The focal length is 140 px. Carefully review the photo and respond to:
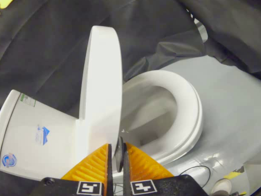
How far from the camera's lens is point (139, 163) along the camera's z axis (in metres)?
0.10

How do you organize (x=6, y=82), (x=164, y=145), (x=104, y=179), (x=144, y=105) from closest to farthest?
(x=104, y=179), (x=164, y=145), (x=144, y=105), (x=6, y=82)

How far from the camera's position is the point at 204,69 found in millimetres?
815

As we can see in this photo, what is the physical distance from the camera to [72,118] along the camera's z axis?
0.57 m

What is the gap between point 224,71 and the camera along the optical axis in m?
0.72

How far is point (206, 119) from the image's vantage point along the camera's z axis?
0.65 m

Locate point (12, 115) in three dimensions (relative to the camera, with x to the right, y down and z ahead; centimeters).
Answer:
(-38.7, 7.7, 32.0)

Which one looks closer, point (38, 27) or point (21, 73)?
point (38, 27)

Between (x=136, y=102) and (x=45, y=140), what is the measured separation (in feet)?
1.22

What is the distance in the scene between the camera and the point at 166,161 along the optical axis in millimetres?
344

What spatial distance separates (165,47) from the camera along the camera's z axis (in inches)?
38.23

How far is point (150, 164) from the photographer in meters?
0.10

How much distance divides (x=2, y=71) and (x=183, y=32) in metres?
1.37

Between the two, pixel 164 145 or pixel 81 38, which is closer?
pixel 164 145

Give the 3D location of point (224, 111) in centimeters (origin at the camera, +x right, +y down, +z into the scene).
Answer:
(51.8, 9.2, 60.5)

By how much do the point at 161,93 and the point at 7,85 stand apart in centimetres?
106.3

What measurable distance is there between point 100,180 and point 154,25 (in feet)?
3.39

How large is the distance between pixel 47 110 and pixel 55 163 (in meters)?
0.25

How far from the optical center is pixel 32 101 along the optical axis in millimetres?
440

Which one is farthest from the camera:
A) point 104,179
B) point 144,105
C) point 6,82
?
point 6,82

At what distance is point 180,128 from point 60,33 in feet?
2.92

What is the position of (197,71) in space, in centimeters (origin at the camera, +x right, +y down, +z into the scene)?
(46.9, -20.4, 84.0)

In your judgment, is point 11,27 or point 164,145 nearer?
point 164,145
